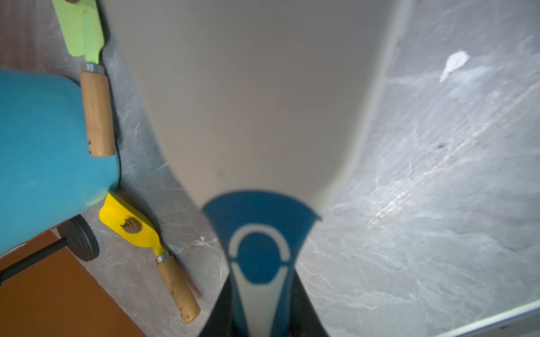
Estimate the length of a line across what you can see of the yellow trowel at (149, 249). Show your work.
Physical span ~ 18.2 cm
Edge pixels: (106, 197), (200, 310)
Span in the image = sqrt((200 - 106)**2 + (310 - 197)**2) = 147 px
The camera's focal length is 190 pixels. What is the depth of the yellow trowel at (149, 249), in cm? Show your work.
Depth = focal length * physical span / span in the image = 190 * 18.2 / 147 = 23.5 cm
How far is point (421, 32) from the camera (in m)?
0.094
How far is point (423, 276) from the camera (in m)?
0.132
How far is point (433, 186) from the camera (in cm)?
11.2
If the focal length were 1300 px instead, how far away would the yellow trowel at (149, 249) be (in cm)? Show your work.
Depth = focal length * physical span / span in the image = 1300 * 18.2 / 147 = 161.0 cm
